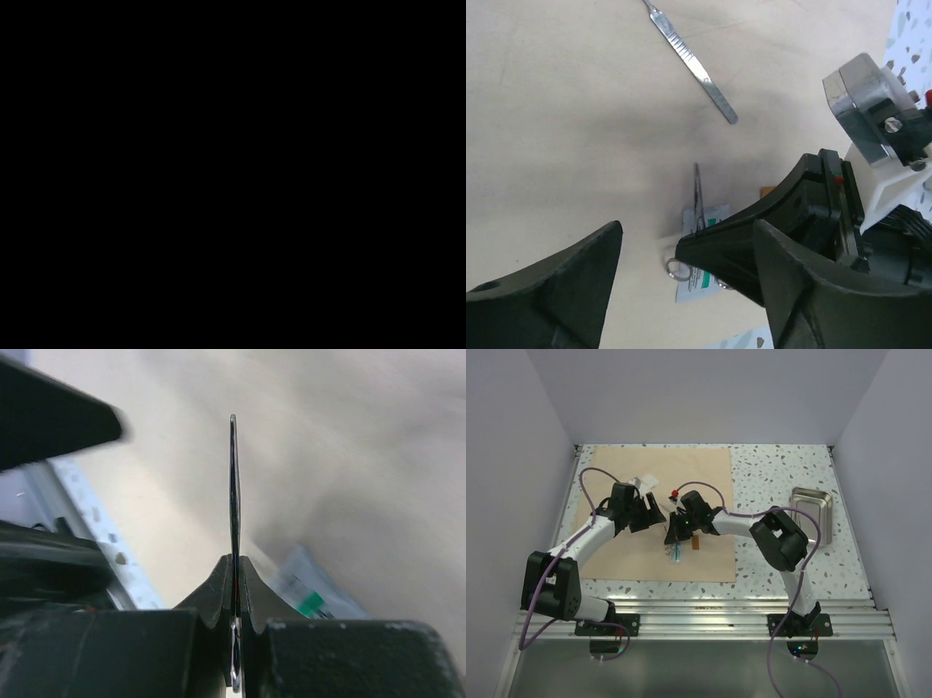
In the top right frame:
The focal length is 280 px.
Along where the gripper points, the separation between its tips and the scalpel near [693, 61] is 126 mm.
